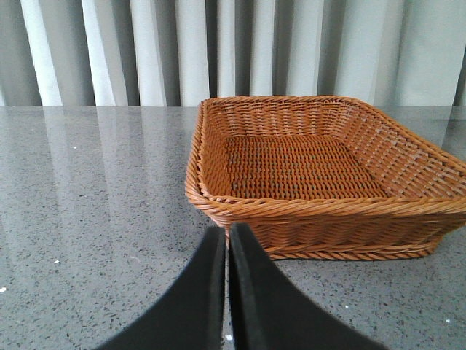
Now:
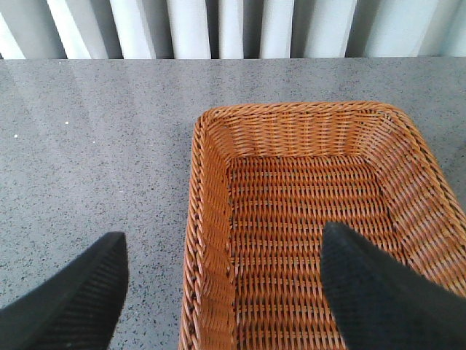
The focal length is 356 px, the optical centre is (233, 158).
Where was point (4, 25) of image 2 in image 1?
[53, 75]
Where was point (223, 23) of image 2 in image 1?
[220, 78]
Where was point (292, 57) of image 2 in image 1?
hidden
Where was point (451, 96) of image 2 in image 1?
[402, 120]
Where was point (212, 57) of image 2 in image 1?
hidden
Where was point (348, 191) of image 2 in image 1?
[321, 150]
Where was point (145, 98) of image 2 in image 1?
[157, 120]
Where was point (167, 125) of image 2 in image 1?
[174, 131]
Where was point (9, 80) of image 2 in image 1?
[48, 113]
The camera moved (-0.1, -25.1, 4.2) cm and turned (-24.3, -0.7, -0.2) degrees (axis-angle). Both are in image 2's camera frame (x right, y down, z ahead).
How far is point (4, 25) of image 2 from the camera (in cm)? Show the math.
Same point in image 1: (53, 75)
Lens distortion: small
Corrected for the turn = (53, 75) rotated by (24.3, 0.7, 0.2) degrees = (19, -114)
Parallax in y = -114 - 25 = -139 px
Pixels from centre = -114 - 158 = -272 px
Depth = (focal length · move down - pixels from centre · move ahead) / parallax = (356 · (-25.1) - (-272) · 4.2) / (-139) = (-8935.6 - (-1142.4)) / (-139) = -7793.2 / (-139) = 56.1 cm
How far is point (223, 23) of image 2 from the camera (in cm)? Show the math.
Same point in image 1: (220, 78)
Lens distortion: small
Corrected for the turn = (220, 78) rotated by (24.3, 0.7, 0.2) degrees = (223, -110)
Parallax in y = -110 - 23 = -133 px
Pixels from centre = -110 - 158 = -268 px
Depth = (focal length · move down - pixels from centre · move ahead) / parallax = (356 · (-25.1) - (-268) · 4.2) / (-133) = (-8935.6 - (-1125.6)) / (-133) = -7810 / (-133) = 58.7 cm
